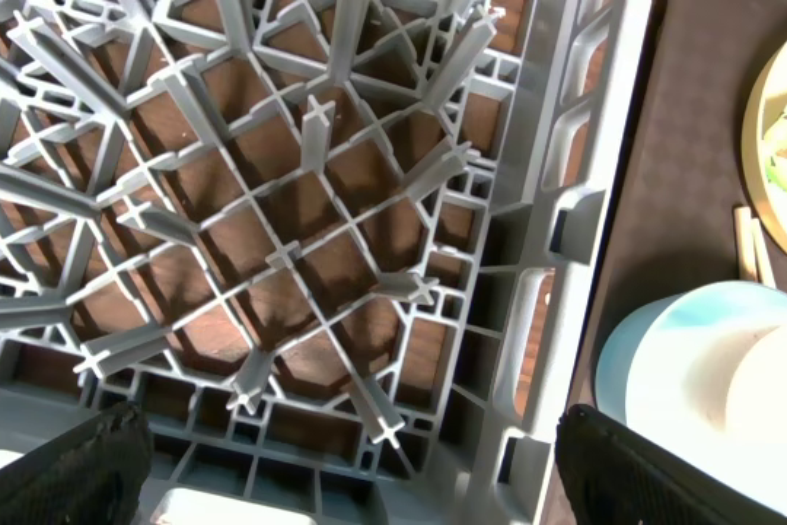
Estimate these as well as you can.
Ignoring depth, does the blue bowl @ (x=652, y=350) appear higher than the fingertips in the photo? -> Yep
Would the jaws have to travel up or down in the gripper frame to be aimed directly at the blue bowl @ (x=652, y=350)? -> Down
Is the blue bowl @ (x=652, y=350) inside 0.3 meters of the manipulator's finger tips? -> Yep
